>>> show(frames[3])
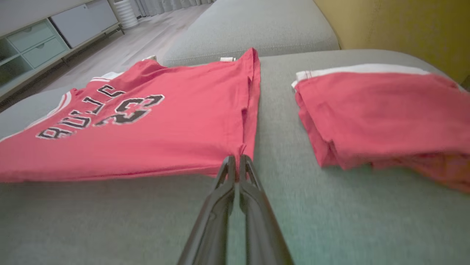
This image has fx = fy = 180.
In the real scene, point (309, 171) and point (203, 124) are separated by 12.0 cm, point to point.
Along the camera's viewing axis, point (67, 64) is 194.9 cm out.
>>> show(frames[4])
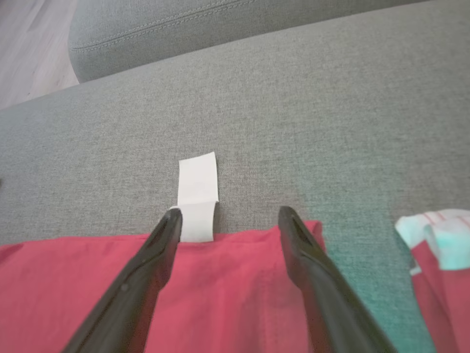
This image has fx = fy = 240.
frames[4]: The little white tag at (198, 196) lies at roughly 14.1 cm from the camera.
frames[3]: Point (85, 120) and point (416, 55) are 67.7 cm apart.
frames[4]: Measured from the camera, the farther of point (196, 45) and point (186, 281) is point (196, 45).
